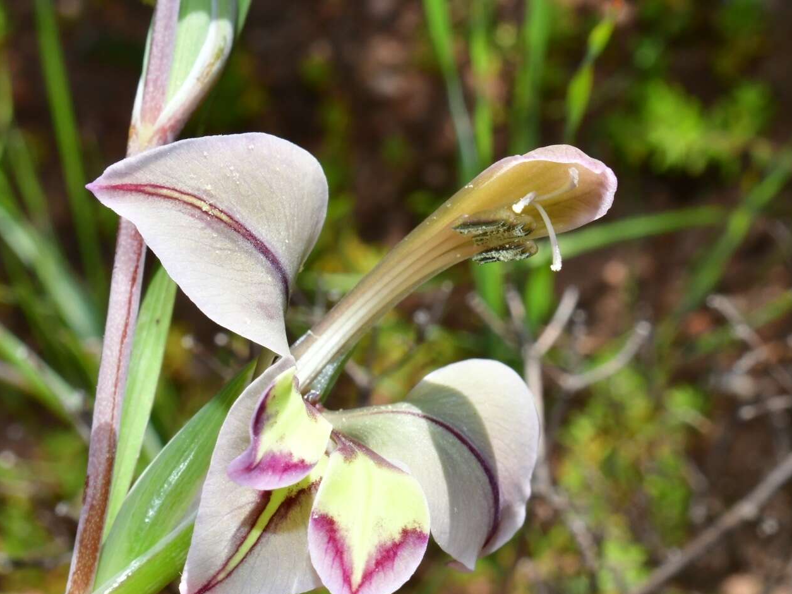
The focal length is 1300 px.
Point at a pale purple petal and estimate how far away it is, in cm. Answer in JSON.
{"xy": [240, 520], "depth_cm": 14.2}
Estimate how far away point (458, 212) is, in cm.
15.5
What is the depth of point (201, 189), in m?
0.140
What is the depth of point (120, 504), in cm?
15.1
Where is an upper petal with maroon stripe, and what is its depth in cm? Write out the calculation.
Position in the image: (225, 221)
Edges: (141, 153), (292, 278)
Size in the image = sqrt((292 - 141)**2 + (278 - 153)**2) = 196 px
Real size ~ 2.1 cm
Depth = focal length * real size / size in the image = 1300 * 2.1 / 196 = 13.9 cm
